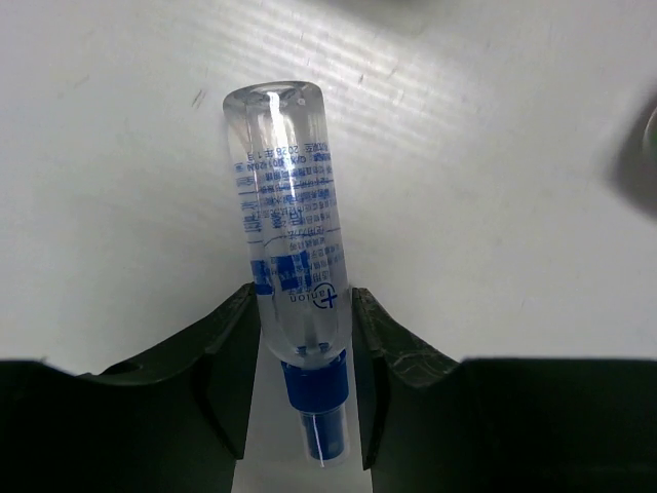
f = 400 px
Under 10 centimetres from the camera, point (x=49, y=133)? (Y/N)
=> N
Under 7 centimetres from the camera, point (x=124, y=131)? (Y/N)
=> N
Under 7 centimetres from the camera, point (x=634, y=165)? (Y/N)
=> N
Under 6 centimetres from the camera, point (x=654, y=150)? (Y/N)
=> N
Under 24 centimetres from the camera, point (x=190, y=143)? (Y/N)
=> Y
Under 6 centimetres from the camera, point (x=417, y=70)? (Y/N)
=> N
